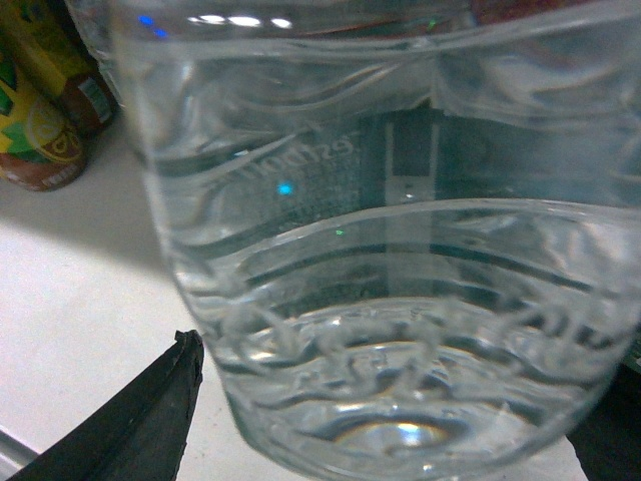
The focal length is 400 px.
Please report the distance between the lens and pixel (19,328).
Around 240 millimetres.
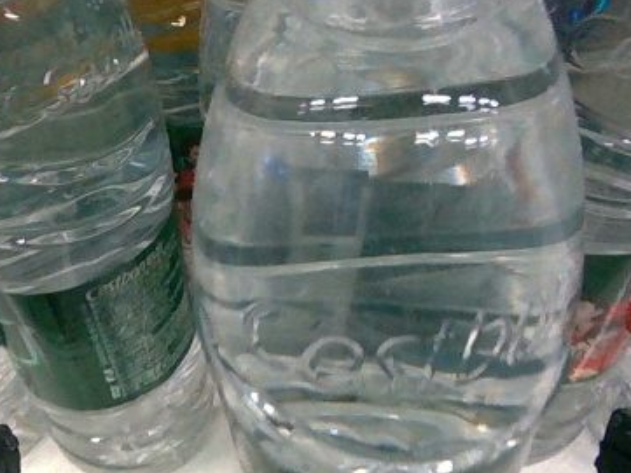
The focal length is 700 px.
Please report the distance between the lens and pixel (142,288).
Around 177 millimetres.
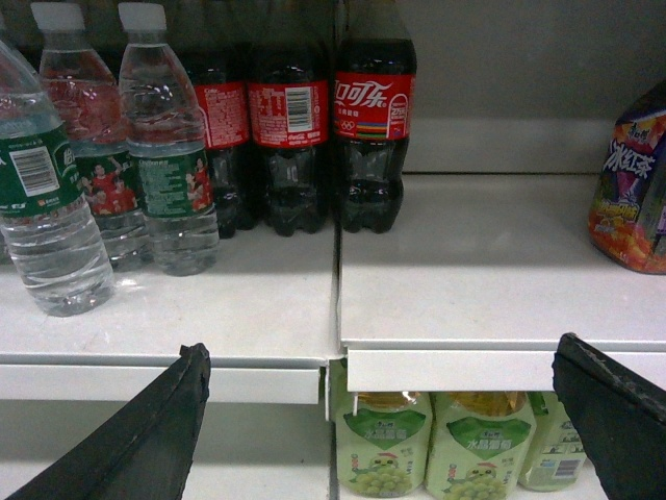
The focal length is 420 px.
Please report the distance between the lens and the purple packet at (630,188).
Around 362 millimetres.
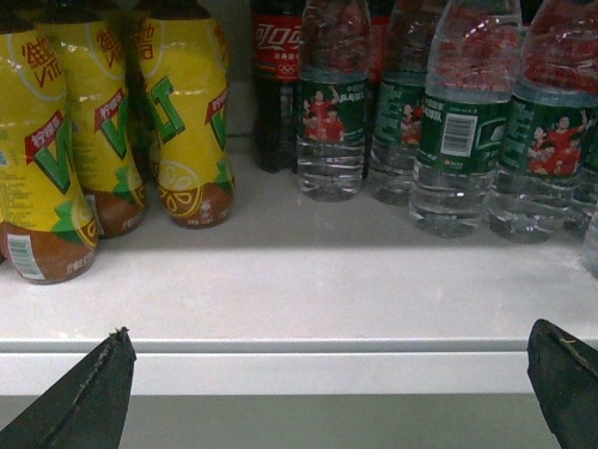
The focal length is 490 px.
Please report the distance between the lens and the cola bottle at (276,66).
Around 463 millimetres.
